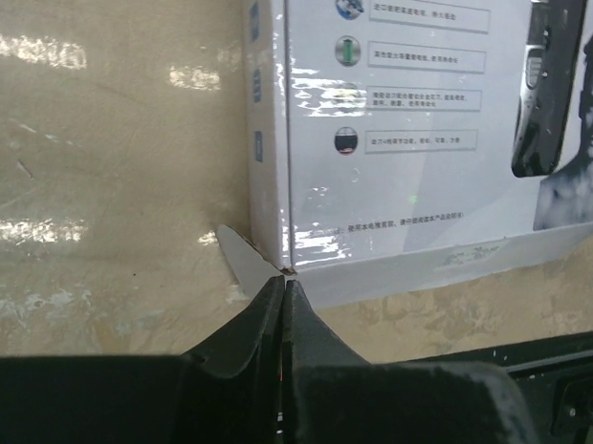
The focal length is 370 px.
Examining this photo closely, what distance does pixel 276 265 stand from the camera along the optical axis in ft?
0.615

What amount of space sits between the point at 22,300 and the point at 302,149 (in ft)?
0.551

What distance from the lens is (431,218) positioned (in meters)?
0.210

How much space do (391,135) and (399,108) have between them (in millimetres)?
14

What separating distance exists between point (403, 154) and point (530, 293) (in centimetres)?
25.9

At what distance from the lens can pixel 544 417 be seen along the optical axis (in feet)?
1.331

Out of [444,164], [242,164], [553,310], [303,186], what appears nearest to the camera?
[303,186]

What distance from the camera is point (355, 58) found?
0.172m

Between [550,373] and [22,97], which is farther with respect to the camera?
[550,373]

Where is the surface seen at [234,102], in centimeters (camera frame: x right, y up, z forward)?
(-3.6, 6.9, 21.6)

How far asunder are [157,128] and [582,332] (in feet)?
1.573

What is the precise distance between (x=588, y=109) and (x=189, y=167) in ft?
0.843

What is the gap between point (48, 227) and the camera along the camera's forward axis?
0.196 m

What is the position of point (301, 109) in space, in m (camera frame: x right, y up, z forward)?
(0.002, 0.051, 0.169)

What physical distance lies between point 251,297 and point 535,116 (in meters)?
0.209

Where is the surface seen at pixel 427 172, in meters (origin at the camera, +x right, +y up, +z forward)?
(0.071, 0.027, 0.202)

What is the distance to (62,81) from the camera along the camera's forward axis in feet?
0.605

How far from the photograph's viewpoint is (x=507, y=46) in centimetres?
20.3

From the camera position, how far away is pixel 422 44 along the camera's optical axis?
0.602 feet

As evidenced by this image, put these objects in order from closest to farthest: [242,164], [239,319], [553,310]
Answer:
[239,319]
[242,164]
[553,310]

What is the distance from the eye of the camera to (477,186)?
0.713ft

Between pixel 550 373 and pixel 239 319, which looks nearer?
pixel 239 319
